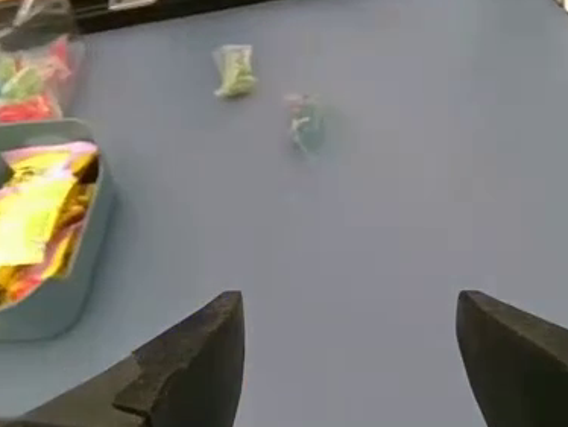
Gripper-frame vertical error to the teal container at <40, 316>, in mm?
90 mm down
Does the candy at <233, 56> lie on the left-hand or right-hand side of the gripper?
Left
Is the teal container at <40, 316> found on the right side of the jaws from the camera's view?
No
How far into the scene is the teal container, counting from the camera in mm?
295 mm
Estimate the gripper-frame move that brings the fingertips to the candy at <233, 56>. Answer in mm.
79 mm left; 58 mm up; 388 mm forward
